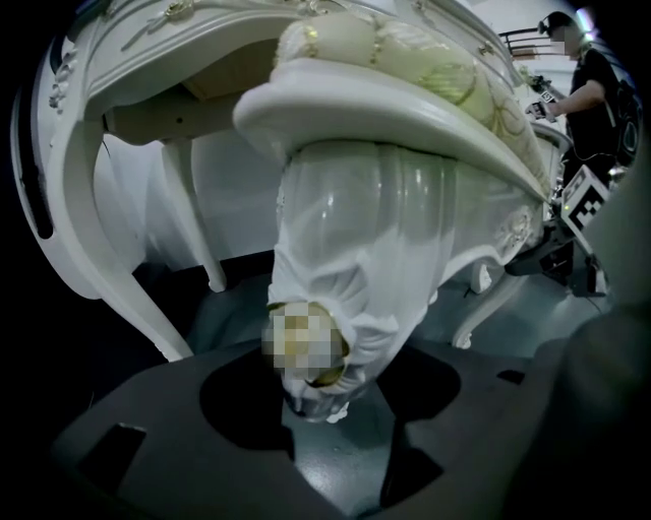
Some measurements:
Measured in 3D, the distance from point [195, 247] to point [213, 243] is 7 cm.
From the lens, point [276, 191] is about 52 cm away.
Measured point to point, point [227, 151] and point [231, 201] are 18 cm apart.
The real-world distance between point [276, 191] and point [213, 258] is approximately 36 cm.
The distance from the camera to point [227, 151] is 40 cm.
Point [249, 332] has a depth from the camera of 40 cm.
